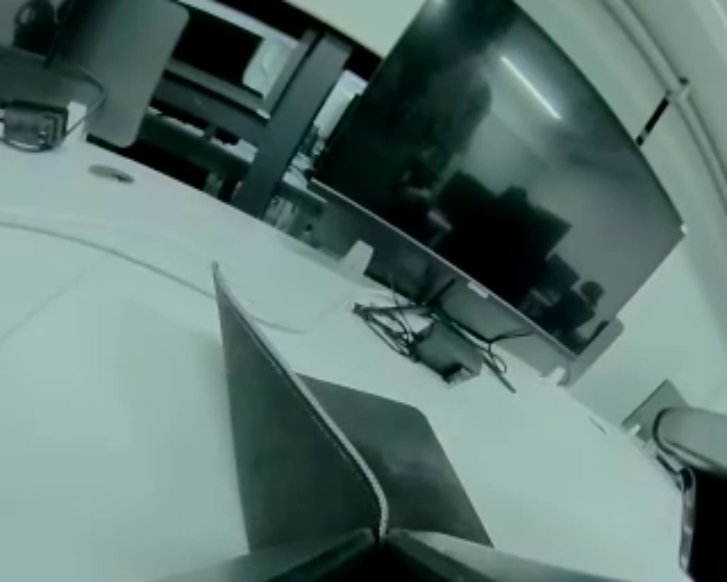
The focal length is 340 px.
> is the camera less than 20 inches away from pixel <132, 273>
(Y/N)
Y.
> How far is pixel <439, 342> from pixel <132, 273> (inches)? Number only.
12.9
> how far away is pixel <439, 342> from the camera in this shot
Report lengths in inches. Number only.
15.9
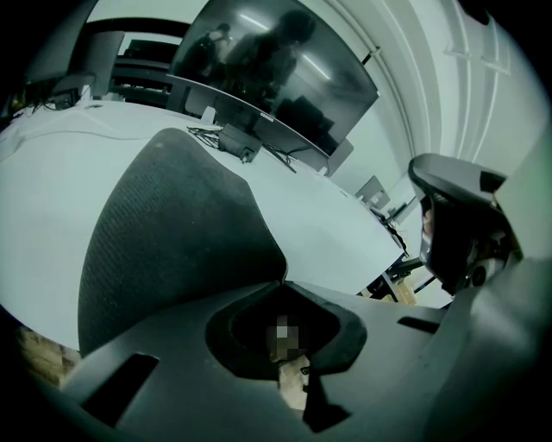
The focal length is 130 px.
> is the camera less than 40 inches away from pixel <298, 138>
(Y/N)
Y.
> How far is pixel <355, 208> from the white table @ <336, 220> (inches)? Number only.
16.2
> how far away is the white table @ <336, 220> from the camera in this shot
Report lengths in inches. Number only.
13.1
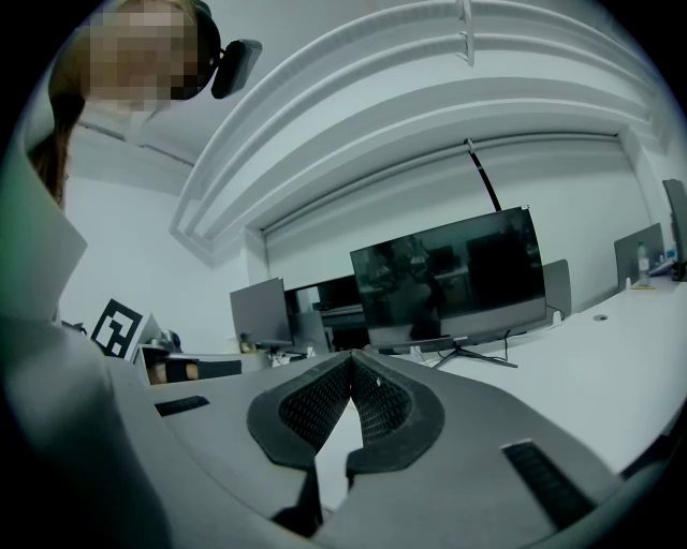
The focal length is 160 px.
> is the camera less than 40 inches away from the monitor @ <451, 280>
(Y/N)
Y.
> How far is pixel <397, 291> from the monitor @ <451, 280> (inches)? Number only.
6.5
> how far away is pixel <391, 260> from the camera in this shot
Report lengths in inches. Number only.
19.9
